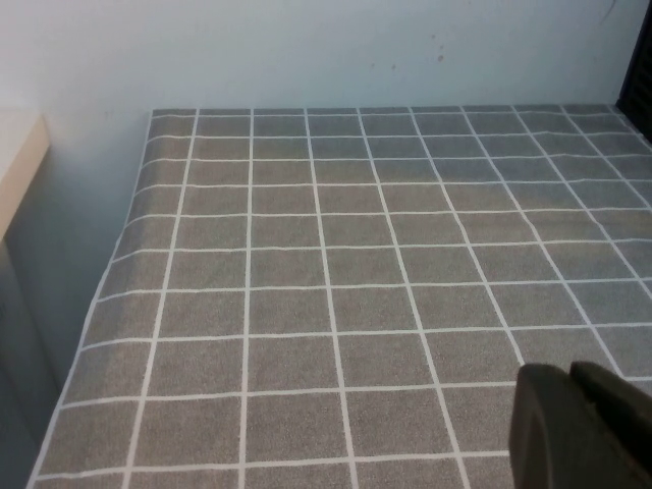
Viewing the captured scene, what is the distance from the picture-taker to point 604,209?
0.42m

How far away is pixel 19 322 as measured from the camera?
61.0 cm

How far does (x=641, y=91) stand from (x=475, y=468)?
0.41m

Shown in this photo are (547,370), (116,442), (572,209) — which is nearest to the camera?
(547,370)

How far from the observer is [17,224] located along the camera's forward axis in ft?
1.99

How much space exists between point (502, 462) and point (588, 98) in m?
0.42

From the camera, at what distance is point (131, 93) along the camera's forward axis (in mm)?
538

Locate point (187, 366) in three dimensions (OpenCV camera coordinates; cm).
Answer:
(-6.8, 5.8, 31.1)

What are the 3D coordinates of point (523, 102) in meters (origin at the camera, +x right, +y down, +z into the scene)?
(0.187, -0.140, 0.576)

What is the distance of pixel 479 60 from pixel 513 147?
0.10 meters

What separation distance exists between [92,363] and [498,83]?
0.43 m

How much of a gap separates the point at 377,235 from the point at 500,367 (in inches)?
4.94

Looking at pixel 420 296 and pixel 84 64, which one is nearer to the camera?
pixel 420 296

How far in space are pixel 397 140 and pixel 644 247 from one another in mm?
205

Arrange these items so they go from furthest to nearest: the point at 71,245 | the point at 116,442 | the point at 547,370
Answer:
the point at 71,245
the point at 116,442
the point at 547,370

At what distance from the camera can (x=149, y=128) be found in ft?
1.71

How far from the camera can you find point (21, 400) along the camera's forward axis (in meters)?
0.64

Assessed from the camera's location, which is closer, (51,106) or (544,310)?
(544,310)

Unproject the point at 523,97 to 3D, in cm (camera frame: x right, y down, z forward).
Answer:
(18.5, -14.3, 57.1)

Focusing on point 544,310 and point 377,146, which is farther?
point 377,146

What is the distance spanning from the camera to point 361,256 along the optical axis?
385 millimetres

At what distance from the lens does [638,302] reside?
1.154ft

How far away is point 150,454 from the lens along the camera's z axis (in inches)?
10.66
